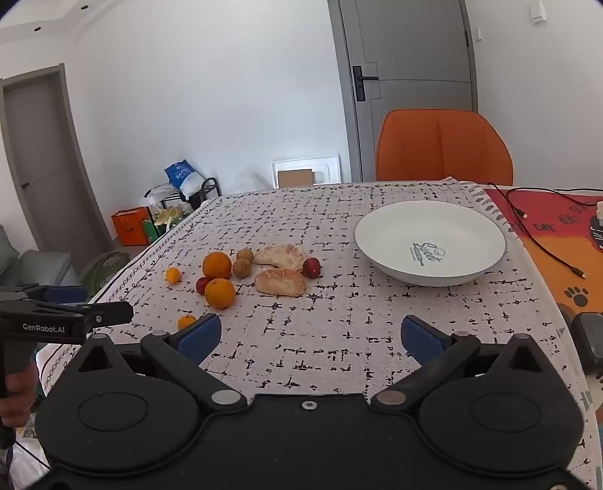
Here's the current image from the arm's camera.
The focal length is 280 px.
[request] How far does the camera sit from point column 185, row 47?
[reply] about 1.459 metres
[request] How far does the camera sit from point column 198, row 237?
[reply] about 0.502 metres
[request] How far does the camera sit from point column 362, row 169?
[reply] about 1.726 metres
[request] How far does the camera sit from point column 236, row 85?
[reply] about 1.584 metres
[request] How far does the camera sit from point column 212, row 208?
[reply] about 0.634 metres
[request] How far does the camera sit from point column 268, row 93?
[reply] about 1.588 metres
